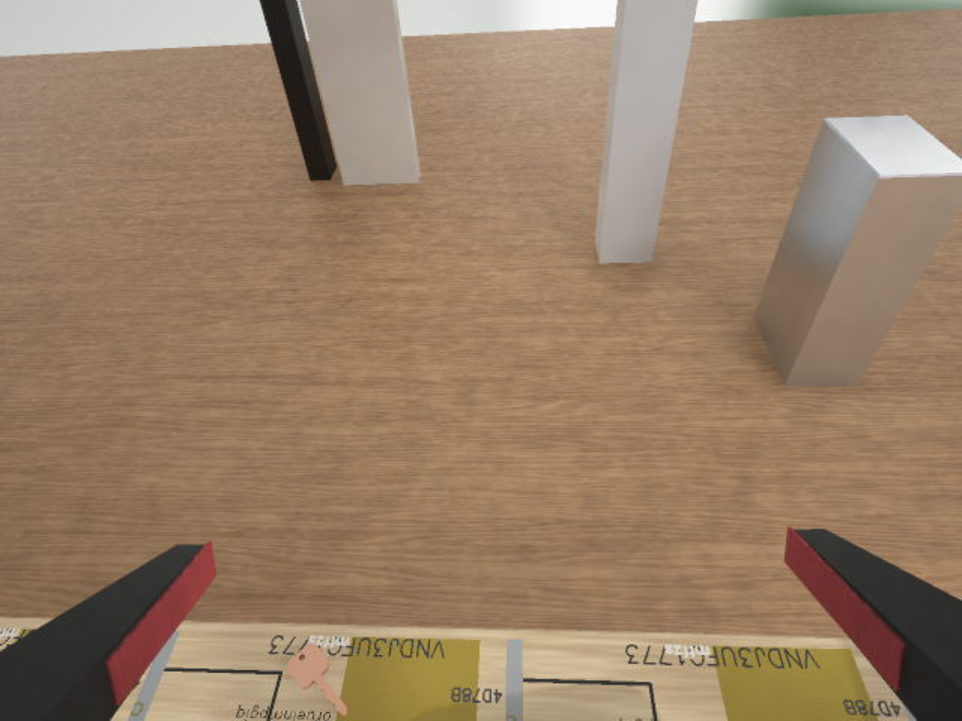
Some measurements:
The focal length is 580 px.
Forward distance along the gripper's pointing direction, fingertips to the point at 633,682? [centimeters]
22.3 centimeters.
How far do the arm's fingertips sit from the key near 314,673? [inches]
14.0 inches.
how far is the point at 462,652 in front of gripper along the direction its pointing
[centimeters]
24.3 centimeters.
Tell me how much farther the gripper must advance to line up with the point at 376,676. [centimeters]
23.2 centimeters.
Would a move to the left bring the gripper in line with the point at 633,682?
No.
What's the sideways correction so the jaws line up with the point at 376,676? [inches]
Left by 3.0 inches.
